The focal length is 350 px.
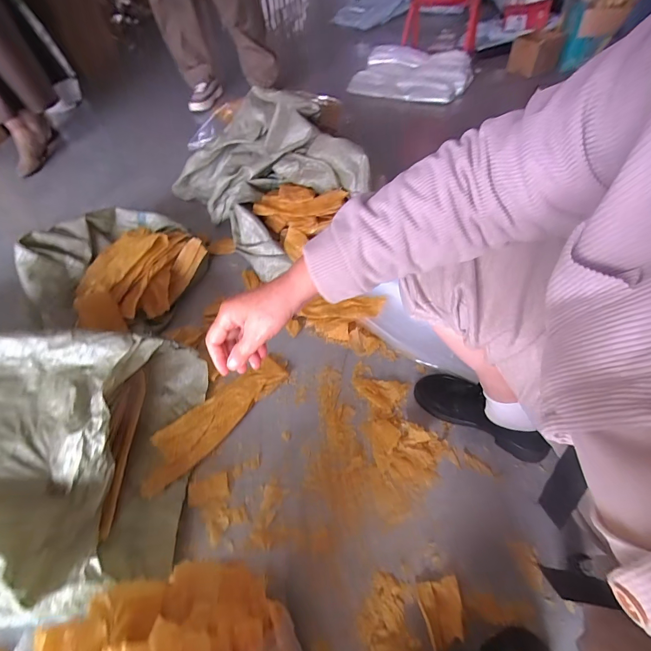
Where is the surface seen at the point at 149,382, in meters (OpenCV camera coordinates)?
(-0.388, 0.127, 0.763)

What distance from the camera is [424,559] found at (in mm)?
565

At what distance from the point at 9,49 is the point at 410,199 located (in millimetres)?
1993

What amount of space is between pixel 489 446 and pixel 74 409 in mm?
759

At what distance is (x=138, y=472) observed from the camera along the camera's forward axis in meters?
0.675

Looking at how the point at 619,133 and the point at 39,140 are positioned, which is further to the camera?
the point at 39,140

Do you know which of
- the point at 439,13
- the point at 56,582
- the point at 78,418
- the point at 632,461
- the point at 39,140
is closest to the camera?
the point at 632,461

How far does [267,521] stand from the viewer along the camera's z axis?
618 mm

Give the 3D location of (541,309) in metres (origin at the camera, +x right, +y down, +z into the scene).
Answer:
(0.222, -0.017, 0.356)

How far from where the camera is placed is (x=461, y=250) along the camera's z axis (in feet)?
1.137

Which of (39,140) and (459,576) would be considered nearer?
(459,576)

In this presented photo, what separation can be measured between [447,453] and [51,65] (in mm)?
2400

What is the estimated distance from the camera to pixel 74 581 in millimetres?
473

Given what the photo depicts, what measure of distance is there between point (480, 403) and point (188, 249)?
0.821m

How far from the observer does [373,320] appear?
837mm

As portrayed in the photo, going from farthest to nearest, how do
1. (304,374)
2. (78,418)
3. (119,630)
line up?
1. (304,374)
2. (78,418)
3. (119,630)

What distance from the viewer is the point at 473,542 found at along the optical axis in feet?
1.878

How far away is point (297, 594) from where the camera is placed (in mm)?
564

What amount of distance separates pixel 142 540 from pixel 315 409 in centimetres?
37.9

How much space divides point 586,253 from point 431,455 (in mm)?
529

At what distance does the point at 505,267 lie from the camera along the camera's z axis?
0.363 metres

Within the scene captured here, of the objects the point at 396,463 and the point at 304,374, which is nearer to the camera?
the point at 396,463

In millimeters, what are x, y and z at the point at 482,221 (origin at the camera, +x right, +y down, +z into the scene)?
(146, -97, 321)
